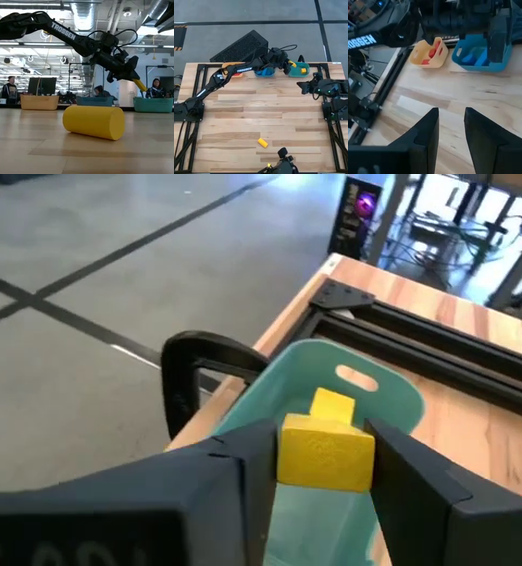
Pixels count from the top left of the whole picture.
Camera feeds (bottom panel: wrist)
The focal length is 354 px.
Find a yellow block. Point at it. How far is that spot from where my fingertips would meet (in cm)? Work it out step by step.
Where the fingertips would meet: at (321, 435), depth ≈ 11.0 cm
Yellow block: at (326, 454), depth ≈ 9.3 cm
Forward = object depth - fingertip depth = 9.3 - 11.0 = -1.7 cm
Right of the fingertips ≈ 0.0 cm
Down from the fingertips ≈ 0.2 cm
Straight-line distance = sqrt(forward^2 + right^2 + down^2) = sqrt((-1.7)^2 + 0.0^2 + 0.2^2) = 1.7 cm
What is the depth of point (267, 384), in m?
0.239
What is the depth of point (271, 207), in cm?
280.3
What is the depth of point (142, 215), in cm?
235.3
